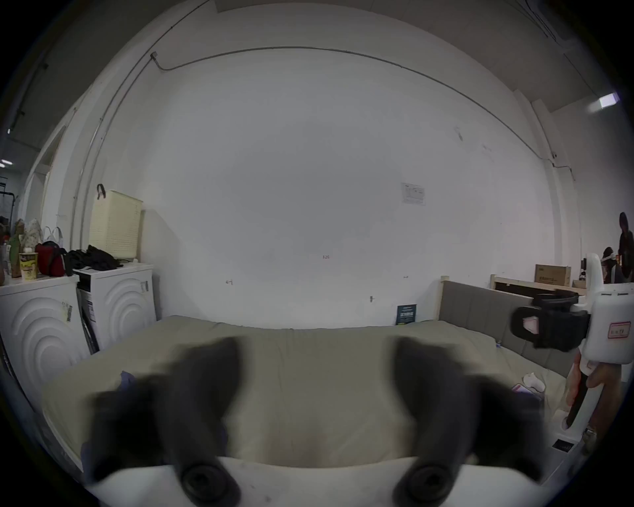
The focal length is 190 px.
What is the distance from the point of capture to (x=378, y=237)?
4.188 feet

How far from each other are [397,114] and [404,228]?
108.5cm

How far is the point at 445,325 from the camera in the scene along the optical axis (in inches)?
40.73

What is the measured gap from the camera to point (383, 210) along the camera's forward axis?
4.199ft

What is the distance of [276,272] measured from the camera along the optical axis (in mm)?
1205

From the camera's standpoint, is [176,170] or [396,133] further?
[396,133]

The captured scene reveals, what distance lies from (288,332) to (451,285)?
119.2 cm

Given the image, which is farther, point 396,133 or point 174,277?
point 396,133

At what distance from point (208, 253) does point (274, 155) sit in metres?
0.829

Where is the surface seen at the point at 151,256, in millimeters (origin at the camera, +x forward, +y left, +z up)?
(1108, 1316, -16)

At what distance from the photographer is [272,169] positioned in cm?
119.9

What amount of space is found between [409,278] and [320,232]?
754 millimetres

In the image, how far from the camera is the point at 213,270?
116.4cm

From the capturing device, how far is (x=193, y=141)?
112.8 centimetres

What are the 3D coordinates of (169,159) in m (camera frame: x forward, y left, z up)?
(1.107, 1.226, 0.783)

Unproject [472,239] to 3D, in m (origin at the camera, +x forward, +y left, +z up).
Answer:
(1.361, -1.448, 0.135)

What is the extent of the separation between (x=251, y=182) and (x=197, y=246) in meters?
0.592

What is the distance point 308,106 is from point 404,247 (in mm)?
1353

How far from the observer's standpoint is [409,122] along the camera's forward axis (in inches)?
51.23

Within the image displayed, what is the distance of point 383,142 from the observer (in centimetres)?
128.0
